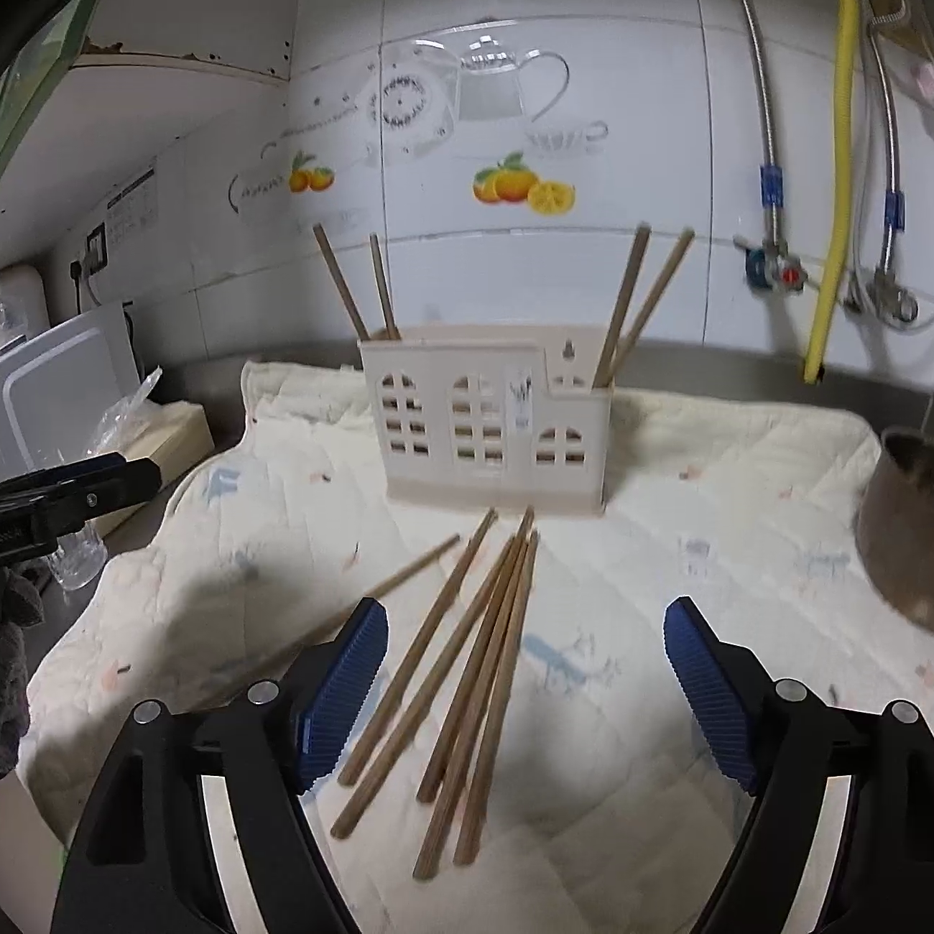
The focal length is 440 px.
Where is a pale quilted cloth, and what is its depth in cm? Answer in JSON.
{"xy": [613, 818], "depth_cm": 15.7}
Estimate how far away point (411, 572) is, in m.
0.303
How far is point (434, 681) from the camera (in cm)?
22.3
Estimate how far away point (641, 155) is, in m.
0.317
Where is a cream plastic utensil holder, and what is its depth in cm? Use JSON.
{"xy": [486, 413], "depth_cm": 31.8}
